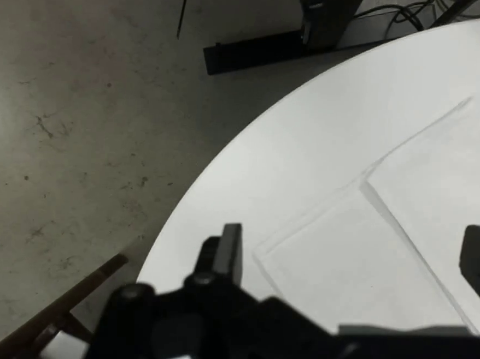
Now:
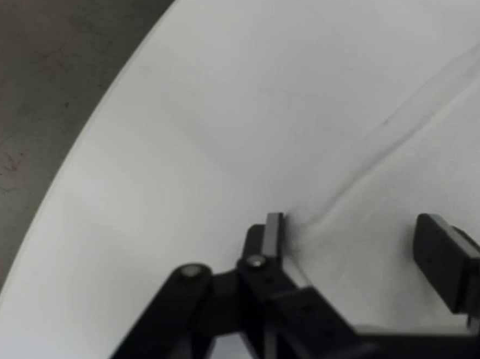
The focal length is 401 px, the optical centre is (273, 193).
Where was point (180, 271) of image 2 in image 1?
on the gripper
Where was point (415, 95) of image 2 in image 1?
[314, 205]
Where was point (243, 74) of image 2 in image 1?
[245, 191]
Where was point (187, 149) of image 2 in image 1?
[221, 220]
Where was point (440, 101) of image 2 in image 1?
[324, 209]
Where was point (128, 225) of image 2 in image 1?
[196, 248]
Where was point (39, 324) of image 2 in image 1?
[162, 282]
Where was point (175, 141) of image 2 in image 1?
[216, 216]
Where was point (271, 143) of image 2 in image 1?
[254, 220]
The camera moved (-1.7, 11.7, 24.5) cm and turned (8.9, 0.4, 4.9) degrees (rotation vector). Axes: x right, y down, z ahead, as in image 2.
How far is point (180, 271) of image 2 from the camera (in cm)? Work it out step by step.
In image 1: it moves with the camera, so can't triangulate
Depth ≈ 11.5 cm
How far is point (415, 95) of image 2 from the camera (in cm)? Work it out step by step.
In image 1: (314, 205)
Lens distortion: small
With the camera's turn undone = (314, 205) rotated by (-8.9, -0.4, -4.9) degrees = (315, 265)
Parallax in y = 265 - 95 = 170 px
Pixels from centre = 265 - 193 = 72 px
Depth = (focal length * move down - pixels from centre * move ahead) / parallax = (401 * 11.7 - 72 * 24.5) / 170 = (4691.7 - 1764) / 170 = 2927.7 / 170 = 17.2 cm
